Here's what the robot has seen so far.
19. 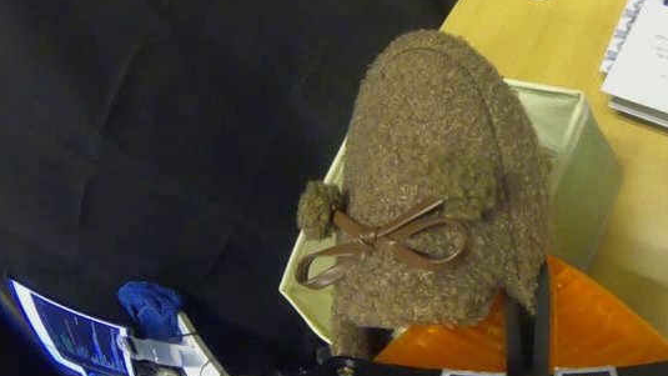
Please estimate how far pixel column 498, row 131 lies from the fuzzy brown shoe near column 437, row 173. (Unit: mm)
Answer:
Close to 25 millimetres.
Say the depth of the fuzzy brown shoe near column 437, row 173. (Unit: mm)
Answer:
I'd estimate 123 millimetres.
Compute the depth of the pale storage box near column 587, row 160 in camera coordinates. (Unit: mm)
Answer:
Roughly 232 millimetres from the viewpoint.
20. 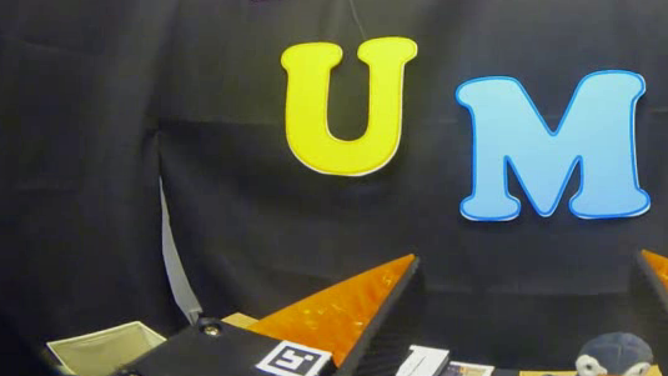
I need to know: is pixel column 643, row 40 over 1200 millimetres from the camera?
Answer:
No.
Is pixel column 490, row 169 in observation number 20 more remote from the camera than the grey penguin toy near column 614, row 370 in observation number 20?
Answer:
Yes.
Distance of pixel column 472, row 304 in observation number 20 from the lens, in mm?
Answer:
I'd say 735 millimetres.
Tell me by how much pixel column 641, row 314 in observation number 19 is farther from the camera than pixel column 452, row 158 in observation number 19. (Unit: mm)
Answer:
Pixel column 641, row 314 in observation number 19 is farther by 157 millimetres.
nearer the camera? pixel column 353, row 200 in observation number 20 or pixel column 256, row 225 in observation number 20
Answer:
Pixel column 353, row 200 in observation number 20 is nearer the lens.
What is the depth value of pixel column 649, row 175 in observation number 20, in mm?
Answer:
Close to 517 millimetres.
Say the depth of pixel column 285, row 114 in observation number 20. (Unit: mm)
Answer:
909 millimetres or so.
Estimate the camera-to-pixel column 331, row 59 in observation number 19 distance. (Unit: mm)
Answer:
The camera is 868 millimetres from pixel column 331, row 59 in observation number 19.
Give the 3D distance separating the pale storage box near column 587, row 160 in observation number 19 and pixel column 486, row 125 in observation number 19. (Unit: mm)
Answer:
~161 millimetres
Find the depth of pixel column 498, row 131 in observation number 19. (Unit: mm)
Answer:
Roughly 120 millimetres from the viewpoint.
